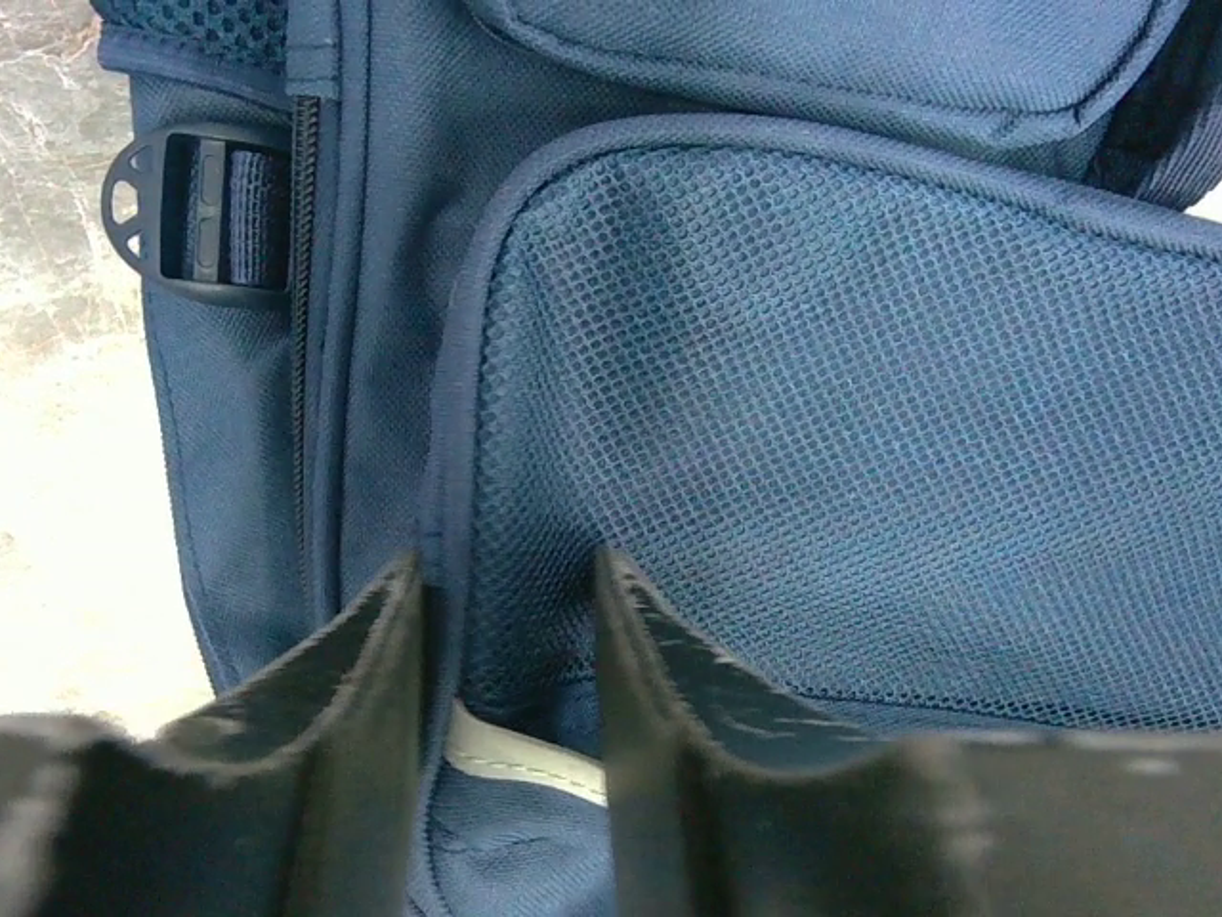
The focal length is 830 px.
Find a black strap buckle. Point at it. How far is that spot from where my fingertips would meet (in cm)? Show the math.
Where the fingertips would meet: at (514, 564), depth: about 14.9 cm
Black strap buckle: at (193, 211), depth: about 15.1 cm
Ahead = object depth - fingertip depth = 15.1 - 14.9 = 0.2 cm
Right of the fingertips: about -5.9 cm
Down from the fingertips: about -6.5 cm
Straight-line distance = sqrt(ahead^2 + right^2 + down^2) = sqrt(0.2^2 + (-5.9)^2 + (-6.5)^2) = 8.8 cm
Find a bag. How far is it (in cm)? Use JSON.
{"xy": [722, 287], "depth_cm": 12.8}
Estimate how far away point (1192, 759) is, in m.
0.033
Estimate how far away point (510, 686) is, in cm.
13.7
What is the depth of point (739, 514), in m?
0.142
